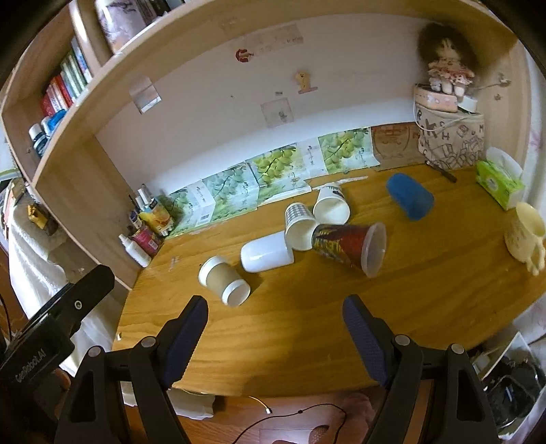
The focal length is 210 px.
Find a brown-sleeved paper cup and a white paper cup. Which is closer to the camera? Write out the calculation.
Brown-sleeved paper cup: at (223, 279), depth ≈ 35.9 cm
White paper cup: at (331, 204), depth ≈ 40.3 cm
Comparison: 35.9 < 40.3
Answer: brown-sleeved paper cup
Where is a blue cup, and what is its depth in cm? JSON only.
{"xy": [410, 195], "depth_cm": 34.5}
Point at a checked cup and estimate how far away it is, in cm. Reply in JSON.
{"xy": [299, 222], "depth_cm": 37.8}
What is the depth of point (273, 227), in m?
0.49
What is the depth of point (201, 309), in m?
0.11
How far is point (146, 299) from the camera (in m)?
0.48
